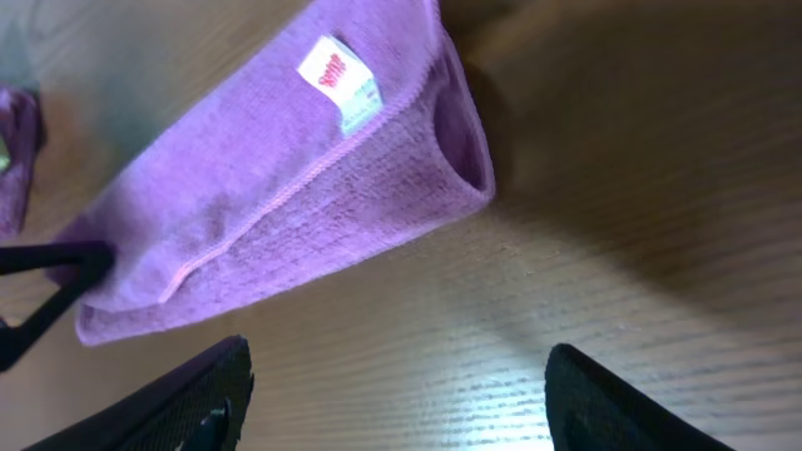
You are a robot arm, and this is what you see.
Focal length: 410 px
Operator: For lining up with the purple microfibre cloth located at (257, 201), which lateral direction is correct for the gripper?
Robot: Left
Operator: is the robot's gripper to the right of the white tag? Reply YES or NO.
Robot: YES
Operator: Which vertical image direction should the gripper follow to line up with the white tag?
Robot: Up
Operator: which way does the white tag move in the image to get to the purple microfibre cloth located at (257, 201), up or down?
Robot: Down
